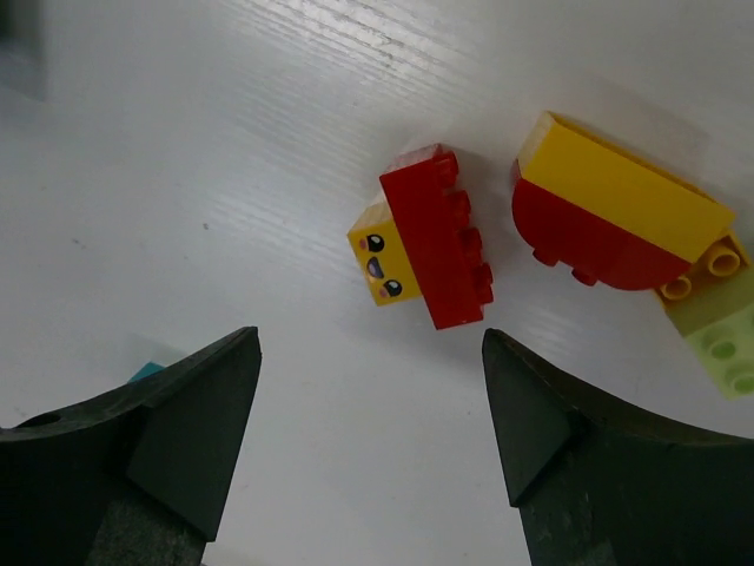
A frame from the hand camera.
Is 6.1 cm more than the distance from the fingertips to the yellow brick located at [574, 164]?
No.
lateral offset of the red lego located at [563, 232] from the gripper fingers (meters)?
0.064 to the right
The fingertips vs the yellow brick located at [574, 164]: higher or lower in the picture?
Lower.
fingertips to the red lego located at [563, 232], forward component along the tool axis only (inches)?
1.2
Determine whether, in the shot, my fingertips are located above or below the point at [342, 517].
Above.
